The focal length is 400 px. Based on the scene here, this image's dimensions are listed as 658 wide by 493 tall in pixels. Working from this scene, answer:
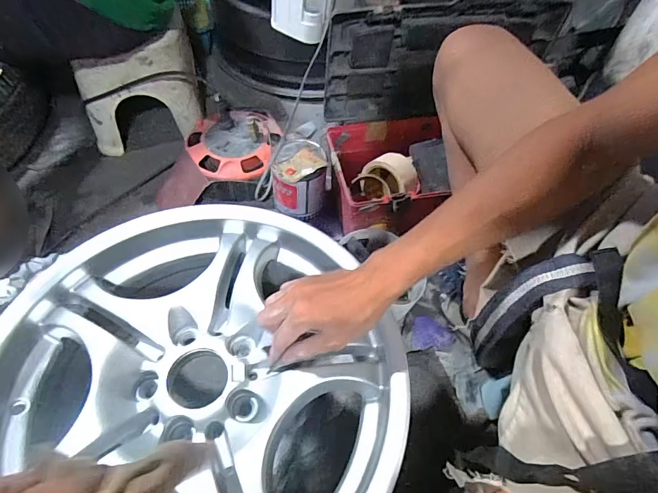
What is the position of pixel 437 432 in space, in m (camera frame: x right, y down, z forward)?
(0.164, 0.280, 0.609)

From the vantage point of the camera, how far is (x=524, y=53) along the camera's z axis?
1.471ft

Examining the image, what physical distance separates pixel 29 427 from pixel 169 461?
28.3 centimetres

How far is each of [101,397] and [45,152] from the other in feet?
2.07

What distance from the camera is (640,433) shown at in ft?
0.92

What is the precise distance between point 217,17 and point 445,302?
2.648 ft

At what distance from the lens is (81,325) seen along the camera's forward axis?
1.539 ft

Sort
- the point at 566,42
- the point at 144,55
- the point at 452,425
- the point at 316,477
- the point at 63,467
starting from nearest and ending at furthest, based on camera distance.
the point at 63,467, the point at 316,477, the point at 452,425, the point at 144,55, the point at 566,42

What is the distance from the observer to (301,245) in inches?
22.00

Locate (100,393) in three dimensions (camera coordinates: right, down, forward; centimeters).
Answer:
(-24.2, 15.6, 42.8)

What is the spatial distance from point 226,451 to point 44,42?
25.83 inches

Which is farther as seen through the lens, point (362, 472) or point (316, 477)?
point (316, 477)

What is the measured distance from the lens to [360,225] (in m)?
0.72

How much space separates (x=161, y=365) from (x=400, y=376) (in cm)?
27.4

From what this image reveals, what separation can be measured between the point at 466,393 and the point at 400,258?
1.198 ft

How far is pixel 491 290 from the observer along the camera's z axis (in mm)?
587

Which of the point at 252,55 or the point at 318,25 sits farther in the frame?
the point at 252,55

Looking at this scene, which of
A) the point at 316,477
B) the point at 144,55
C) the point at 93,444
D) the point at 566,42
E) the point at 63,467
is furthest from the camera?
the point at 566,42

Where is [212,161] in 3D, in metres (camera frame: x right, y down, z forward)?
(-0.223, -0.163, 0.775)

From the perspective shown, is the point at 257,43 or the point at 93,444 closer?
the point at 93,444

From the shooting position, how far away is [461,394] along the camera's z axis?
2.111 ft

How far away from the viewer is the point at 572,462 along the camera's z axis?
33.0 cm

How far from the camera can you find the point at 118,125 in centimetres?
83.4
